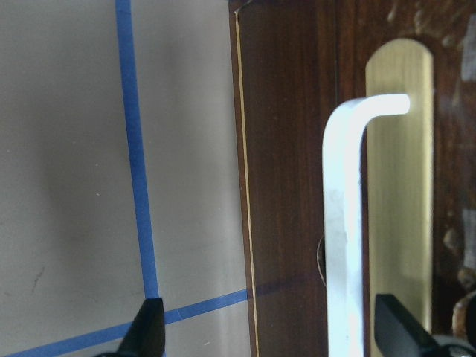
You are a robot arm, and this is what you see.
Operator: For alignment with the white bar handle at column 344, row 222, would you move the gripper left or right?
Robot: Right, no doubt.
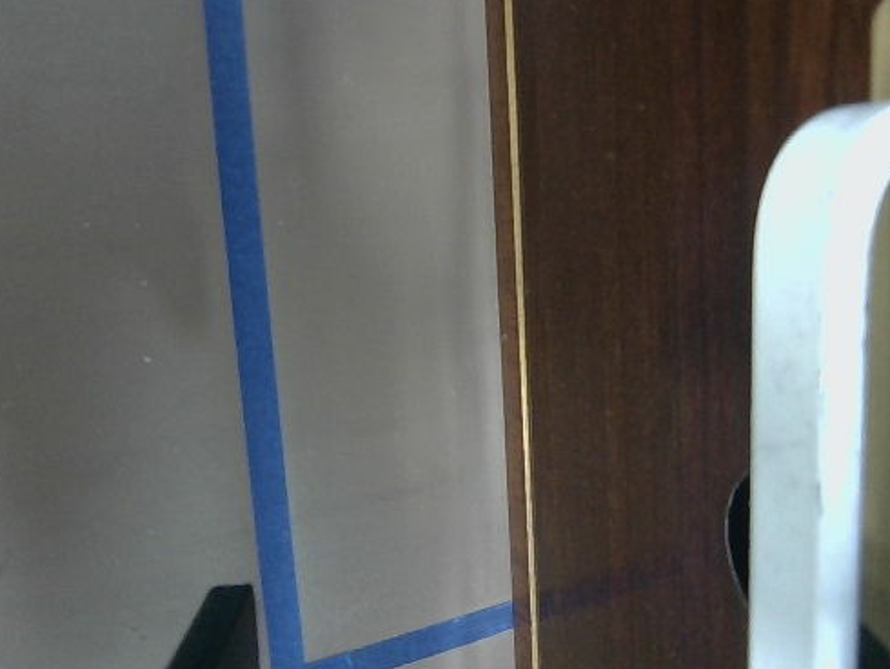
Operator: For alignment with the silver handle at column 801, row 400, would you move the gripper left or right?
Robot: Right, no doubt.
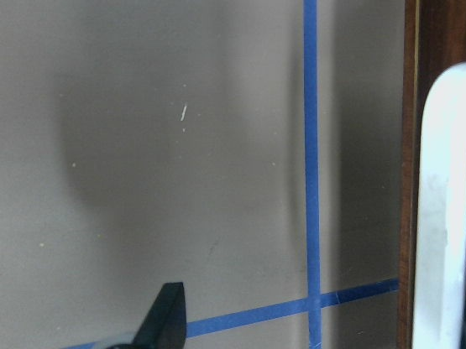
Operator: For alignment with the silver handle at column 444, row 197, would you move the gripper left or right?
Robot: Right, no doubt.
